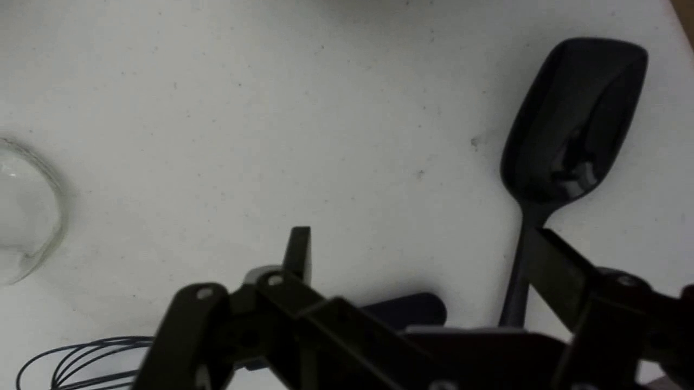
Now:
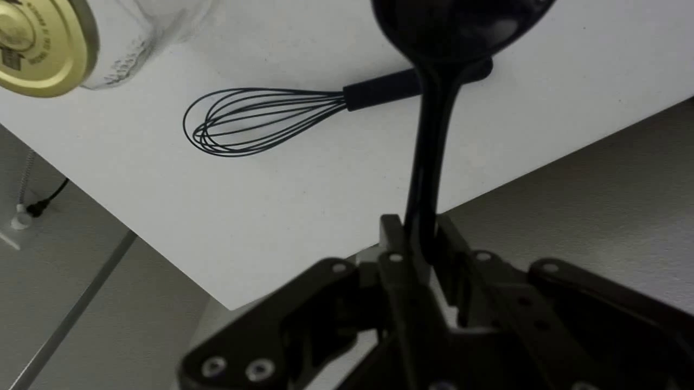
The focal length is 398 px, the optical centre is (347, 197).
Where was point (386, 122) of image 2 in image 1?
hidden
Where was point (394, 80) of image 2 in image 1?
hidden
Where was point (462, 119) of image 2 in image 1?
hidden
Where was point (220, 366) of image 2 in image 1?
on the gripper
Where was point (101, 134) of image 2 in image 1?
out of view
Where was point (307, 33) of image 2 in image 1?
[185, 265]
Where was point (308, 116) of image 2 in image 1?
hidden
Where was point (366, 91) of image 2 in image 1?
hidden
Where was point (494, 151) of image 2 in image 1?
out of view
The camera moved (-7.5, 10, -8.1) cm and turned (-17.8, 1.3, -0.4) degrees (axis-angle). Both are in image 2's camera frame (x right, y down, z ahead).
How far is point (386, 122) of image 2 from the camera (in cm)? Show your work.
Match in image 1: hidden, so can't triangulate
Depth by eye ~ 37.1 cm
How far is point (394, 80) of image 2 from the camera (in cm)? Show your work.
Match in image 1: hidden, so can't triangulate
Depth by eye ~ 32.9 cm
